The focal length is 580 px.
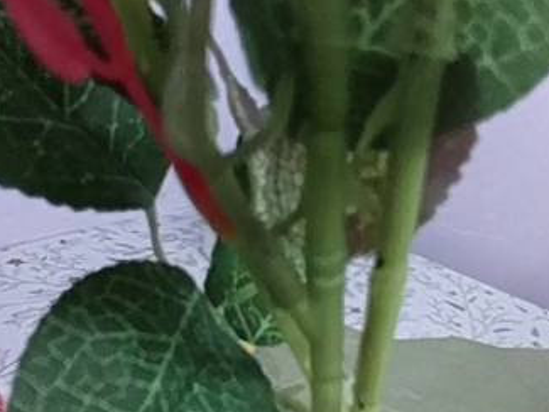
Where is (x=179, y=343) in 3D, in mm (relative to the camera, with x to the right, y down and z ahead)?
(-15, 21, 87)

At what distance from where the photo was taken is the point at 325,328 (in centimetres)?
7.4

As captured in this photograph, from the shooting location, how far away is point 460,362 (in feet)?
1.904

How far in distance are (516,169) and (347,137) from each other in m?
0.811

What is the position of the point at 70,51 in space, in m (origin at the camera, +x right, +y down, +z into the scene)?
(-0.027, -0.020, 0.070)

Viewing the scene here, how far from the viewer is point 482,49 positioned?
0.192 ft

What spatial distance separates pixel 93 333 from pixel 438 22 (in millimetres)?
64

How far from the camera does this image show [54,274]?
1.977 feet

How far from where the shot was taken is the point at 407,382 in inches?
20.89

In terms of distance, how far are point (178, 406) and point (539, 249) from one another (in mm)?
818

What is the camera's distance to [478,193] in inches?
33.05

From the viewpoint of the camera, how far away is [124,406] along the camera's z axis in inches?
3.08

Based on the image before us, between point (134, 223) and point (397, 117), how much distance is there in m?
0.728

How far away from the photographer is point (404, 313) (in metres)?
0.666

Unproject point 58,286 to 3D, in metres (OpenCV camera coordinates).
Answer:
(-0.229, 0.085, 0.578)

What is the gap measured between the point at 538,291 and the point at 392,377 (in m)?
0.389

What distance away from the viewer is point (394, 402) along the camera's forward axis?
496 millimetres
